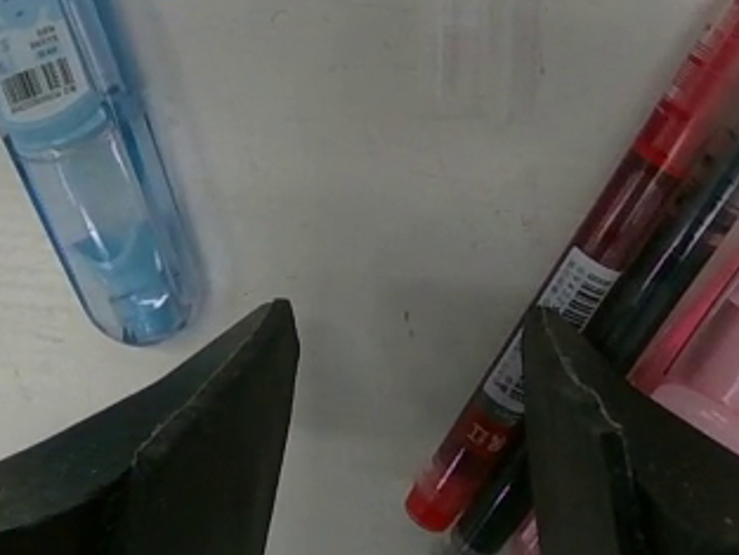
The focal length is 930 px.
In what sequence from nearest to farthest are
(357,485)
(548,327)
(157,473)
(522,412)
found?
(157,473) < (548,327) < (522,412) < (357,485)

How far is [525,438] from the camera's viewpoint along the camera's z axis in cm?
15.9

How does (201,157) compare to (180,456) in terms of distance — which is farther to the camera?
(201,157)

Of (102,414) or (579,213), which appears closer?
(102,414)

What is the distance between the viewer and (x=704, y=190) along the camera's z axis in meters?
0.140

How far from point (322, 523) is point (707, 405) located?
7.7 cm

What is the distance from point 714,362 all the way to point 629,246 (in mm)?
23

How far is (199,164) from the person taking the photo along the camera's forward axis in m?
0.167

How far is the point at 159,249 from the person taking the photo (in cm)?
16.3

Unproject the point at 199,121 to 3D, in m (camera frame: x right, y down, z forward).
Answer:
(-0.030, -0.028, 0.165)

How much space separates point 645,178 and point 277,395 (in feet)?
0.213

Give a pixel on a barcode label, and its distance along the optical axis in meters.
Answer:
(38, 81), 0.155 meters

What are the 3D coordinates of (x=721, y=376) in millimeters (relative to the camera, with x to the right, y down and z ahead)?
(56, 16, 143)

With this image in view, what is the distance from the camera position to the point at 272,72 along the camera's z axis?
0.159 m

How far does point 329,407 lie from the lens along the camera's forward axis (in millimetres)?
174

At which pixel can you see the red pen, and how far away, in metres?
(636,216), 0.142 metres

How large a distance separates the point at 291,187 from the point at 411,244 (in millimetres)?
23

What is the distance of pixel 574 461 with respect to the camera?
0.096 metres

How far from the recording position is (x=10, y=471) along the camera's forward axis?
0.087m
